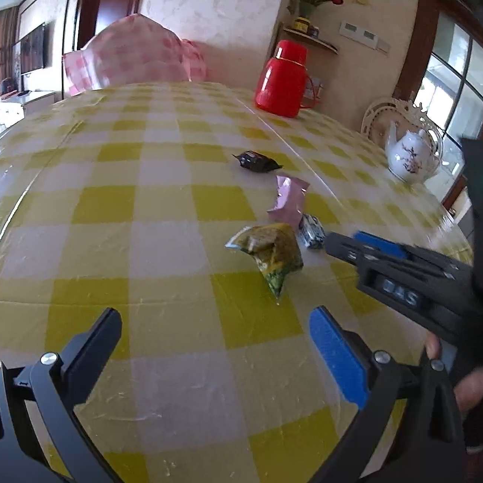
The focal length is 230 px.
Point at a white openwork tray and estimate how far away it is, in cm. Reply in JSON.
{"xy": [375, 116], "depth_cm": 95.7}
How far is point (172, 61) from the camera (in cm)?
89.4
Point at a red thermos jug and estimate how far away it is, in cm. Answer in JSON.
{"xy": [282, 80], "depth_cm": 49.1}
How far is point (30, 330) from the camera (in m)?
0.104
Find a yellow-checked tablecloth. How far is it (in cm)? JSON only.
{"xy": [105, 231], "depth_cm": 17.2}
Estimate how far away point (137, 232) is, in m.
0.178
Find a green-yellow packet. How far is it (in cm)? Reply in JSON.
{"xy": [271, 252], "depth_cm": 15.1}
